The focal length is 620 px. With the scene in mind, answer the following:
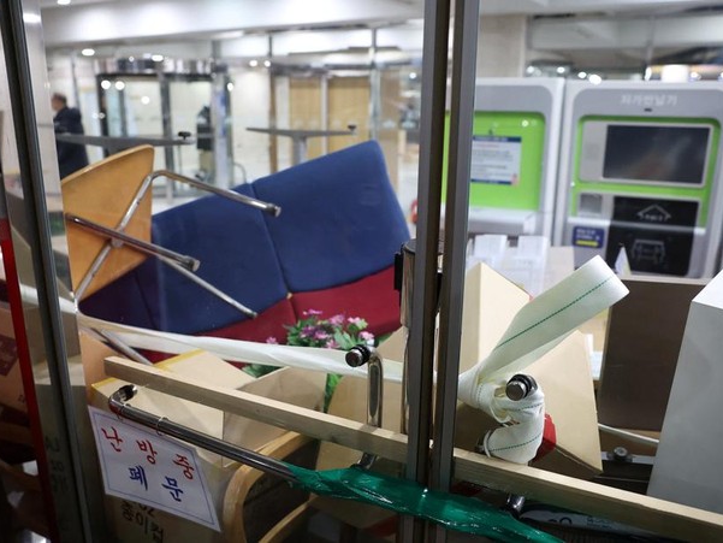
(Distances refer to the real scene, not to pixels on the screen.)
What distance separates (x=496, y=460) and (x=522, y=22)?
4.98 m

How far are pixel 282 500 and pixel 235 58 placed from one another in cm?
637

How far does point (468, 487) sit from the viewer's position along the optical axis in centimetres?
89

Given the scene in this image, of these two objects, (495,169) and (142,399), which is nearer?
(142,399)

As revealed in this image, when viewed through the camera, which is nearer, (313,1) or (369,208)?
(369,208)

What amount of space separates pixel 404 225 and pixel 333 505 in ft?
3.95

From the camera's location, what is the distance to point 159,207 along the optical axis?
7.60 feet

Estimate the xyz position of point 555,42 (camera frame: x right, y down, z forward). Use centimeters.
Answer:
(164, -194, 527)

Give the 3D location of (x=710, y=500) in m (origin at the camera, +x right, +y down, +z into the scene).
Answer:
(0.47, 0.31, 0.84)

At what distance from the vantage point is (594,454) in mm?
882

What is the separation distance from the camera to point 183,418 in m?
1.21

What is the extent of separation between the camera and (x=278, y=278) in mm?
2151

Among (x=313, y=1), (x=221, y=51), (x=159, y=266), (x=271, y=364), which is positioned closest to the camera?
(x=271, y=364)

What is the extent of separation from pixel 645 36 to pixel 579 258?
3.26 meters

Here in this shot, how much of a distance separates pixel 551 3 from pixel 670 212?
2.94 meters

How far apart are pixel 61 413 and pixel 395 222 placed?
48.1 inches

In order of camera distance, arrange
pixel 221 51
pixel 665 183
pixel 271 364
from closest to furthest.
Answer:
pixel 271 364 → pixel 665 183 → pixel 221 51

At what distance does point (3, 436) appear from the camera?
149 cm

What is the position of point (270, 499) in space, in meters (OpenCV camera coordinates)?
(-0.17, 0.42, 1.17)

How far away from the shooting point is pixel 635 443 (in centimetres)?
110

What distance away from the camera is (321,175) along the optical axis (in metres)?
2.15

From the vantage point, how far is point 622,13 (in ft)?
16.6

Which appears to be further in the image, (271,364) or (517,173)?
(517,173)
